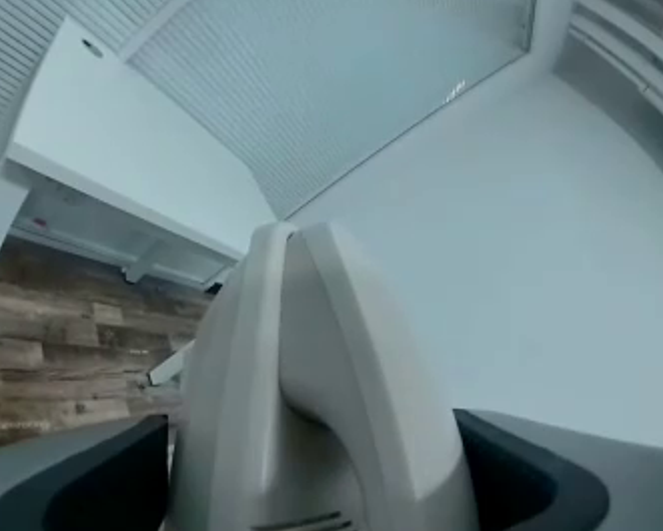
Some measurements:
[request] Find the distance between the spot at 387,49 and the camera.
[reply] It's roughly 1.042 m from the lens.
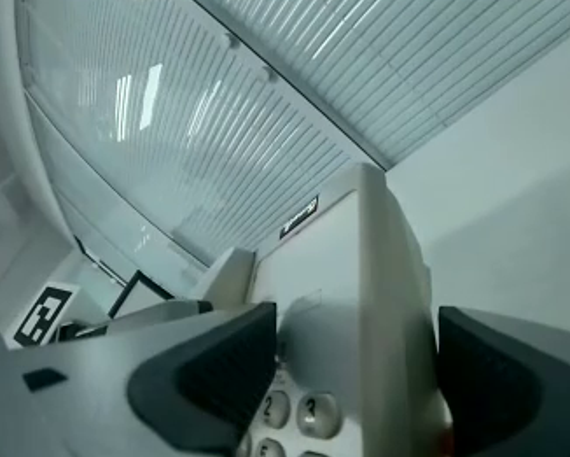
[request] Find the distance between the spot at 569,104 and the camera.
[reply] It's roughly 0.163 m from the lens.
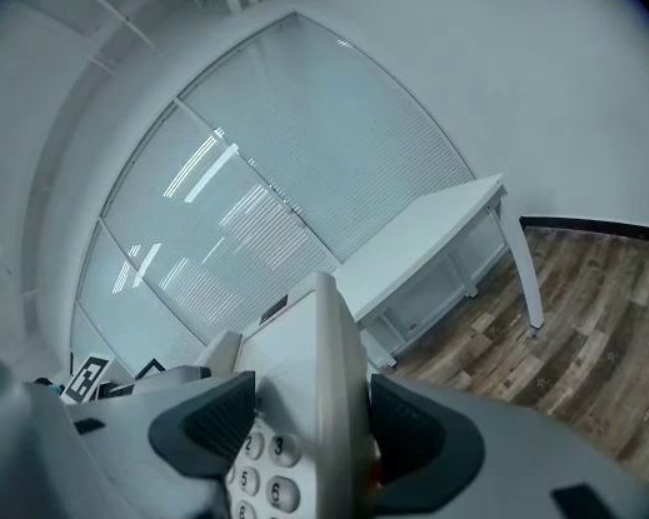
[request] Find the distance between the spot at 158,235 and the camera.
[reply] It's roughly 1.002 m from the lens.
